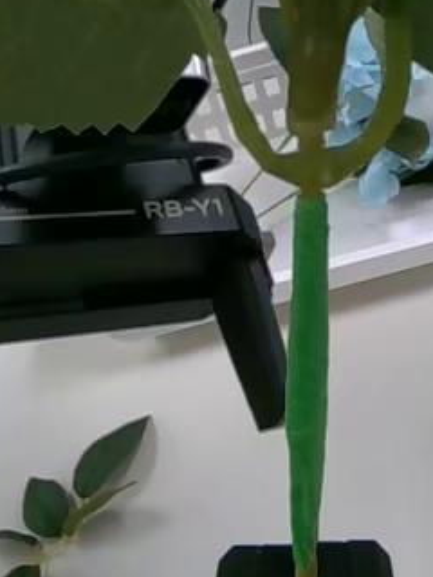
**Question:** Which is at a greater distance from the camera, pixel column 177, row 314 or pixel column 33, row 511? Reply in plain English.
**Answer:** I'd go with pixel column 33, row 511.

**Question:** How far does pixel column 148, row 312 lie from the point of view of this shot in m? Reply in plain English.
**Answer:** Roughly 0.287 m.

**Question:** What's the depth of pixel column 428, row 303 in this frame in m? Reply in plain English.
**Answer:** Roughly 0.552 m from the viewpoint.

